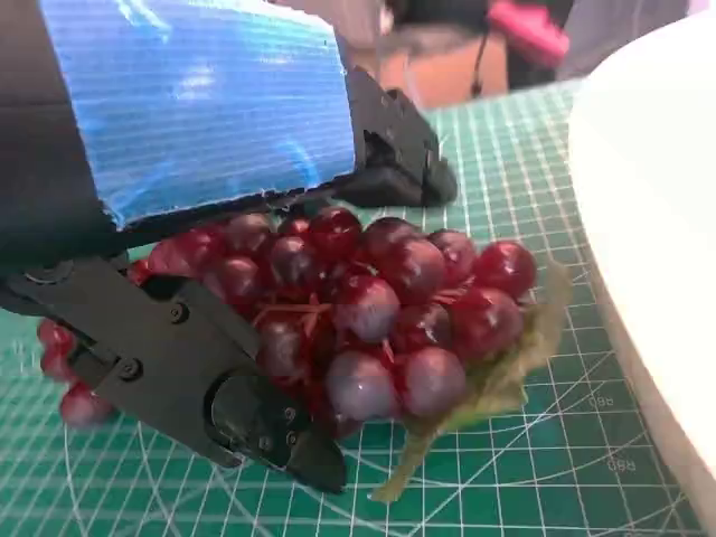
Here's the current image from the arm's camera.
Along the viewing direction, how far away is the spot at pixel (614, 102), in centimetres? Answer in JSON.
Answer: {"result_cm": 14.4}
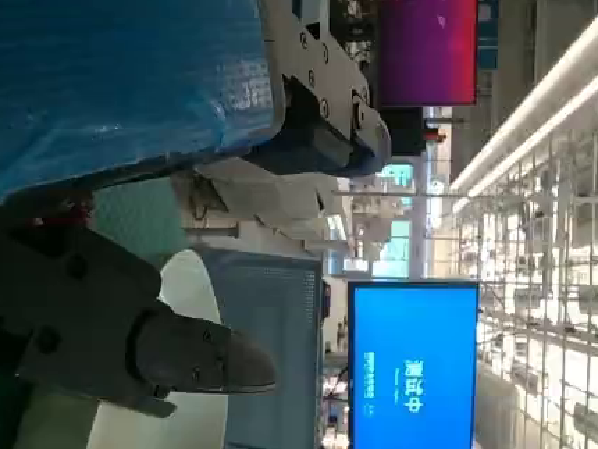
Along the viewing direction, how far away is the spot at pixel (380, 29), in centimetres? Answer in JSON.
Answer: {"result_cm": 206.5}
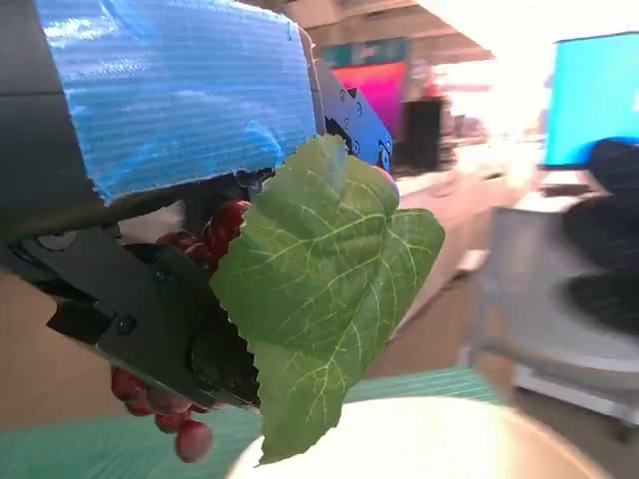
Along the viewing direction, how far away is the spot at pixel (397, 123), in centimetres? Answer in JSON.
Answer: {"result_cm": 192.8}
